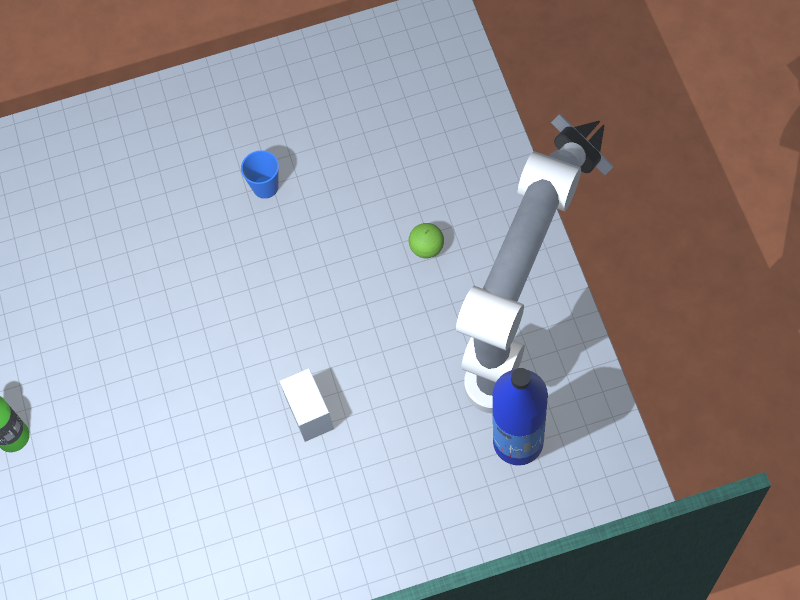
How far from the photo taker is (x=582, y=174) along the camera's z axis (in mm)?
3636

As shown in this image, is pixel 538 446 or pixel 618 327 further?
pixel 618 327

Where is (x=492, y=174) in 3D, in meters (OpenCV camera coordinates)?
(0.174, -0.236, 2.823)

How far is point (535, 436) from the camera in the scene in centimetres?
247.3

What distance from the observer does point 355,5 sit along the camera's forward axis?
387.4cm

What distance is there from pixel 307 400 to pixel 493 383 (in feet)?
1.046

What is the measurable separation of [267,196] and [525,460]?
2.316 feet

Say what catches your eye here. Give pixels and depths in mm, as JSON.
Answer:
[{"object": "block", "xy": [307, 404], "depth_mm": 2564}, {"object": "cup", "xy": [261, 173], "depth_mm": 2837}]

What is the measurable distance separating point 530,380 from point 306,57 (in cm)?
94.4

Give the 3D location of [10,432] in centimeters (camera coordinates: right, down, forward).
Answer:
(-67.0, 22.8, 258.4)

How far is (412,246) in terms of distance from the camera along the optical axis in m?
2.725

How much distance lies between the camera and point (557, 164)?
8.150 ft

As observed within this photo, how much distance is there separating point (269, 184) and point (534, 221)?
1.910ft

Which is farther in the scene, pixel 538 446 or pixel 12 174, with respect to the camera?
pixel 12 174

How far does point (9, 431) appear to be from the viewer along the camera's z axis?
101.53 inches

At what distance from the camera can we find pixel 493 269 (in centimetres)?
237.7

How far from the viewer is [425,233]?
8.899ft

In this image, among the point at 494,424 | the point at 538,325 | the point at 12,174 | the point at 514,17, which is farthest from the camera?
the point at 514,17
